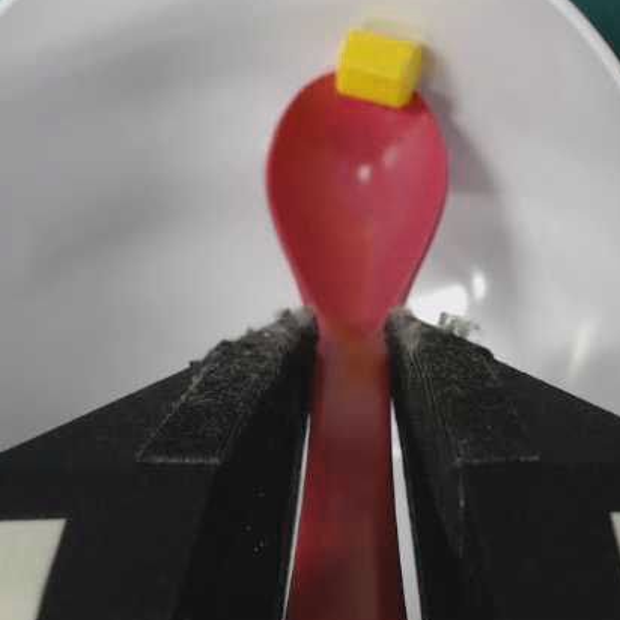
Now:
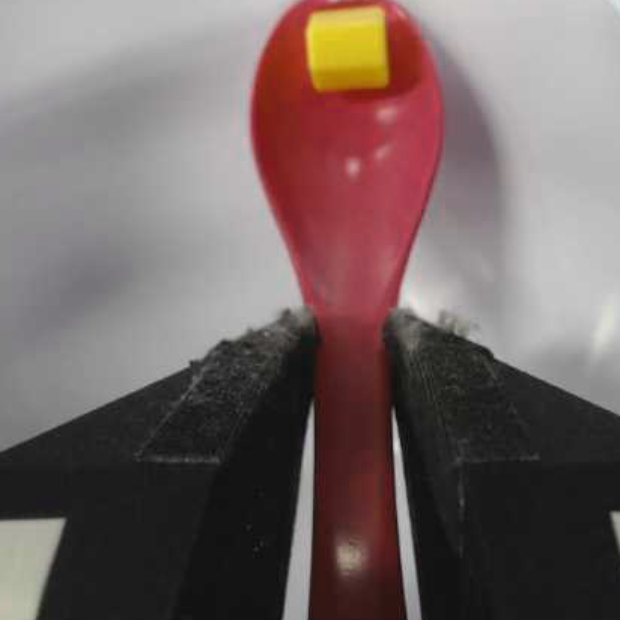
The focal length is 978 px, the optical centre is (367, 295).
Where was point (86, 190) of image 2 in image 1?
[103, 199]
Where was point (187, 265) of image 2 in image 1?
[196, 269]
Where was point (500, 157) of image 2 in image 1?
[488, 172]
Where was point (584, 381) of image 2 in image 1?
[562, 383]
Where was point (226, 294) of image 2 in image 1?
[232, 296]
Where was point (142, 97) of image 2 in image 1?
[155, 113]
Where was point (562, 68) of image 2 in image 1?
[544, 94]
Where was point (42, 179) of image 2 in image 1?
[62, 190]
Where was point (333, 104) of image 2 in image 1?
[332, 125]
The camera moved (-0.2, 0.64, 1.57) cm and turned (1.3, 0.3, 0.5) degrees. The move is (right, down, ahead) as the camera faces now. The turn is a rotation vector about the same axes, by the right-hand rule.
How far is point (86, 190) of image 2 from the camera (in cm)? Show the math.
In image 1: (103, 199)
Lens distortion: small
Without the rotation = (103, 199) rotated by (-1.3, -0.3, -0.5) degrees = (97, 224)
Shift in y = 224 - 190 = 34 px
Pixels from centre = 224 - 295 = -71 px
Depth = (focal length * move down - pixels from centre * move ahead) / shift = (978 * 0.64 - (-71) * 1.57) / 34 = (625.92 - (-111.47)) / 34 = 737.39 / 34 = 21.7 cm
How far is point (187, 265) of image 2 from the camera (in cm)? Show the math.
In image 1: (196, 269)
Lens distortion: small
Without the rotation = (196, 269) rotated by (-1.3, -0.3, -0.5) degrees = (191, 293)
Shift in y = 293 - 265 = 28 px
Pixels from centre = 293 - 295 = -2 px
Depth = (focal length * move down - pixels from centre * move ahead) / shift = (978 * 0.64 - (-2) * 1.57) / 28 = (625.92 - (-3.14)) / 28 = 629.06 / 28 = 22.5 cm
